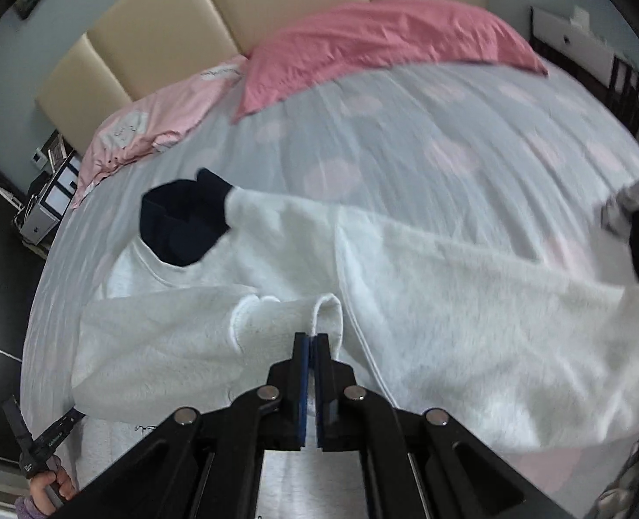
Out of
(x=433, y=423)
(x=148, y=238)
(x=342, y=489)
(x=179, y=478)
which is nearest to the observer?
(x=179, y=478)

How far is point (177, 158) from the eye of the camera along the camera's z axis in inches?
18.85

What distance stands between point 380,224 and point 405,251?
0.123 ft

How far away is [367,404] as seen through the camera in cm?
7.3

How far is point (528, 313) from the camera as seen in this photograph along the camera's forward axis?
0.512ft

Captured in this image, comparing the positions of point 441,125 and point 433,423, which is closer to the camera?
point 433,423

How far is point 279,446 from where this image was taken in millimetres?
66

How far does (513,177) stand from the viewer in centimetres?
22.5

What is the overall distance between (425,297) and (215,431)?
17.0 cm

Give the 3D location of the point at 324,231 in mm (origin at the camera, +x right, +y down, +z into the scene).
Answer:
(5, -24, 225)

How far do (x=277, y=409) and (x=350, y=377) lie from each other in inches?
1.15

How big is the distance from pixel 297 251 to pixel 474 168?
0.212 metres

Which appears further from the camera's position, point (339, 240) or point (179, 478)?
point (339, 240)

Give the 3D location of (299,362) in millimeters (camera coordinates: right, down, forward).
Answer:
(-7, 39, 97)

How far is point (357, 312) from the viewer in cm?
19.6

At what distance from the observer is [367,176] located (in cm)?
28.3

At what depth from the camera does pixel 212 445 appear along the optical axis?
0.196 feet

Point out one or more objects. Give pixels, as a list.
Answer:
- headboard (163, 37)
